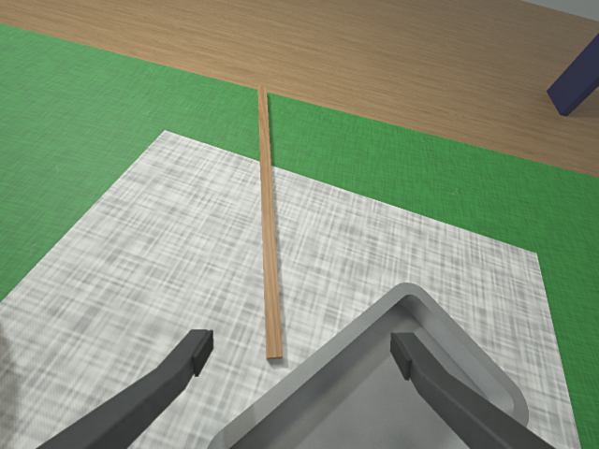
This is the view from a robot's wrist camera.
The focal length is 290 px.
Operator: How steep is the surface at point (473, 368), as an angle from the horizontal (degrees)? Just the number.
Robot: 90
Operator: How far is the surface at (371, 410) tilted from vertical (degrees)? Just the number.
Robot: 90
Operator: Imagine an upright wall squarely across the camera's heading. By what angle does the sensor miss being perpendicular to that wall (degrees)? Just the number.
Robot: 36
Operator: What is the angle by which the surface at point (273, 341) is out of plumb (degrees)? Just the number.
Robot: 90
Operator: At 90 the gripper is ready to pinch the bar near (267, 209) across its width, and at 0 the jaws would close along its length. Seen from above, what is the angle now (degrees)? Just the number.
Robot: 83
